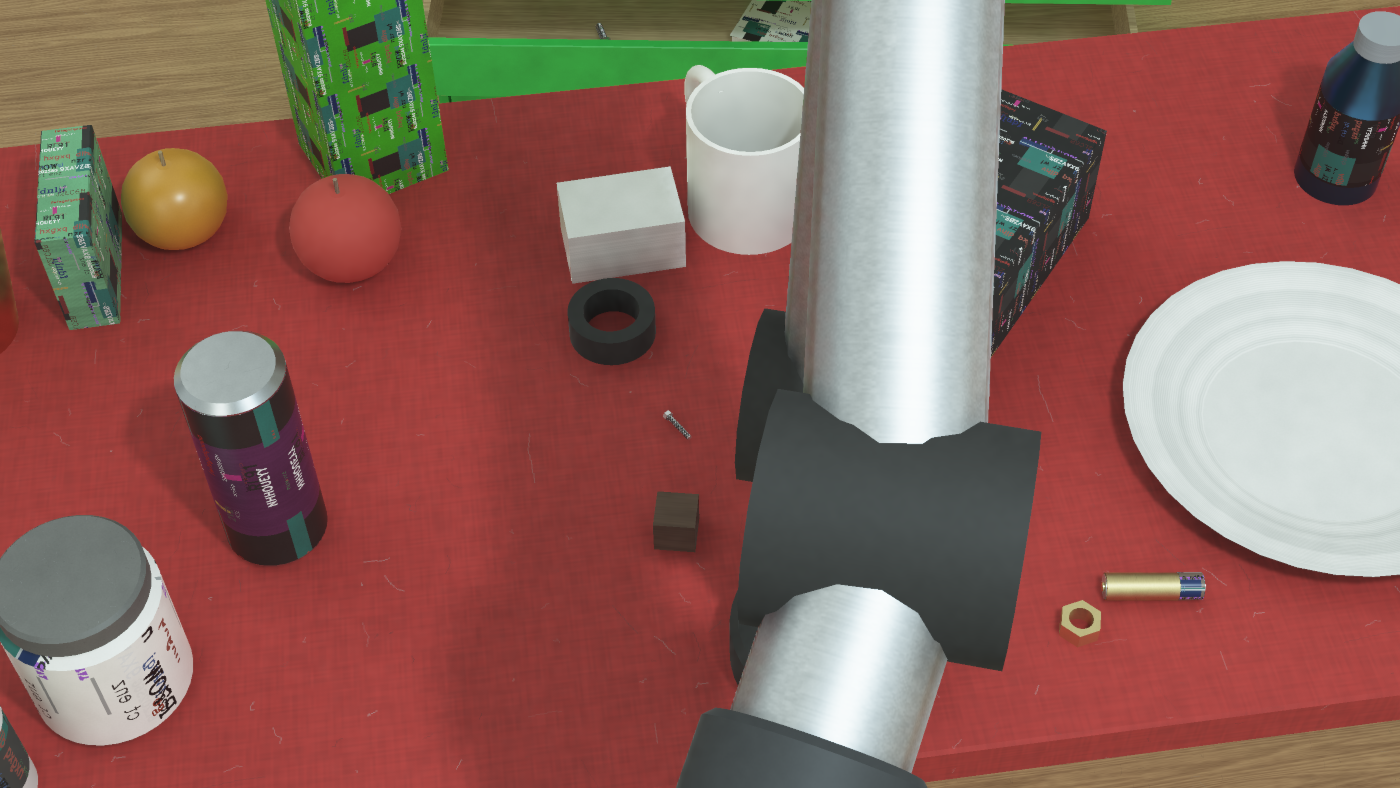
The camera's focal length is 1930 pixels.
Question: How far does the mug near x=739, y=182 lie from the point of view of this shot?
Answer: Approximately 109.9 cm

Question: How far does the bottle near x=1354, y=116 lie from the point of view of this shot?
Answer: Approximately 111.3 cm

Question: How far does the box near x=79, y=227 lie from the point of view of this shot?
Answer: Approximately 106.1 cm

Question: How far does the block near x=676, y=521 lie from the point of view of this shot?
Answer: Approximately 99.6 cm

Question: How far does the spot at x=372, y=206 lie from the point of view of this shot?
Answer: Approximately 109.8 cm

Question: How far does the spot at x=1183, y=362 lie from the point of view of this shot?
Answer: Approximately 107.4 cm

